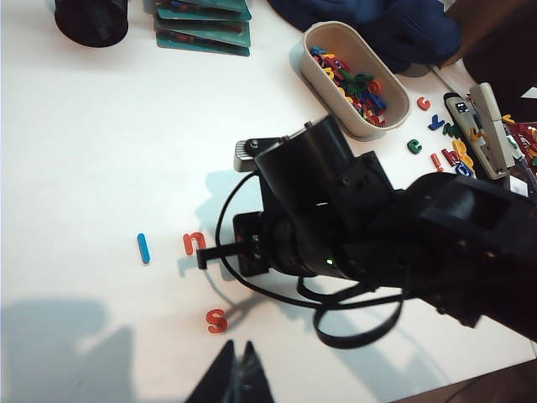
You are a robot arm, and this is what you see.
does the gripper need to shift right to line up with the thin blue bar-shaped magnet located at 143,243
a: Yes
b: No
b

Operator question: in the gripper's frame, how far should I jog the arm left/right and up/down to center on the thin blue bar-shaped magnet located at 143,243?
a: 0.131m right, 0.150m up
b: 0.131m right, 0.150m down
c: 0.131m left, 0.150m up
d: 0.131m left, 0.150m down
d

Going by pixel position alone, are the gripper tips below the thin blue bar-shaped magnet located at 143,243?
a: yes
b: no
a

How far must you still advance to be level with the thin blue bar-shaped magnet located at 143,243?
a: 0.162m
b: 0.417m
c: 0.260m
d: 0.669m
c

